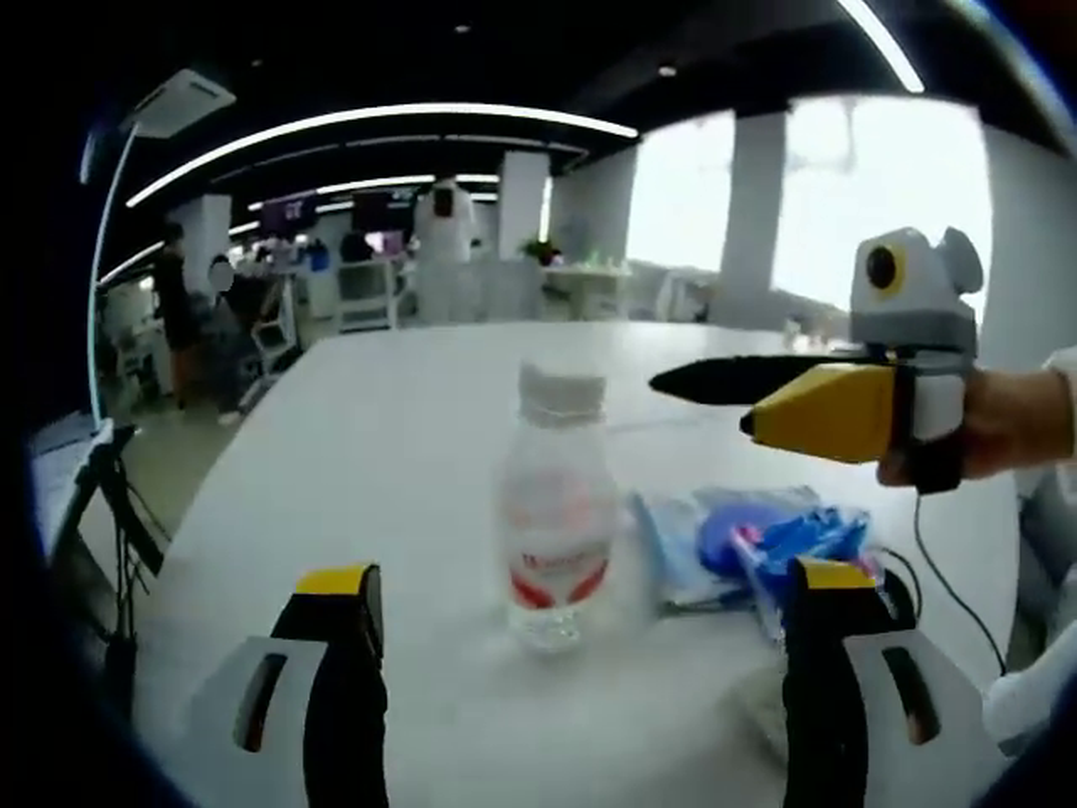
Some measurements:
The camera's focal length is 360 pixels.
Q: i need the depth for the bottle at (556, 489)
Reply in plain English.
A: The range from the camera to the bottle at (556, 489) is 13.4 cm.
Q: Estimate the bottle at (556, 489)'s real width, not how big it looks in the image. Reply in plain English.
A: The physical width of the bottle at (556, 489) comes out to 5.2 cm.
